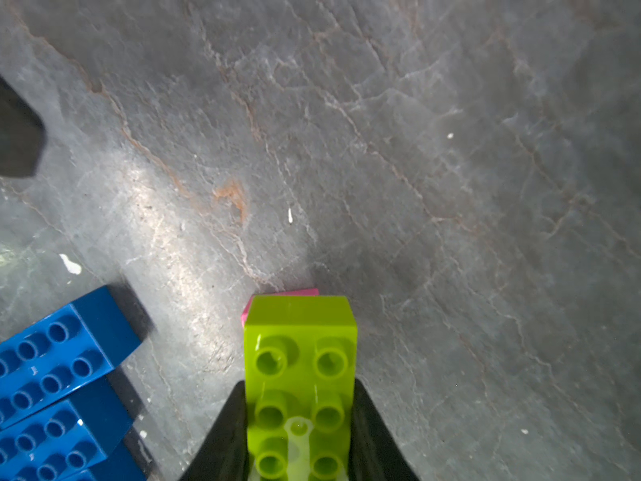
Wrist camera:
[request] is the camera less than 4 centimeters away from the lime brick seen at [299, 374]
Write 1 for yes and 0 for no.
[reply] 0
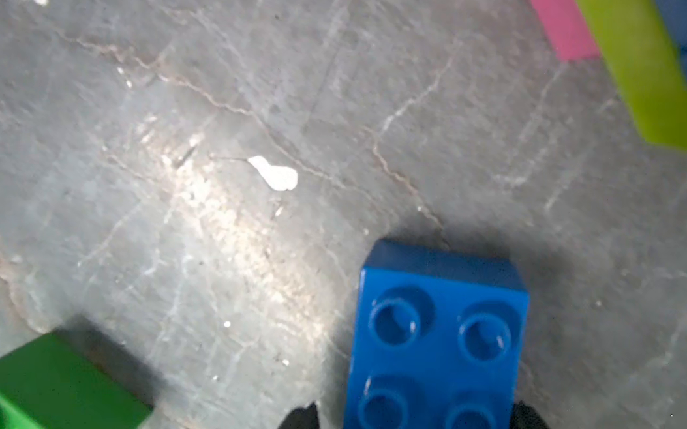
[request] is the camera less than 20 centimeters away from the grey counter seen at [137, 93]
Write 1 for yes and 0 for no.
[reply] 1
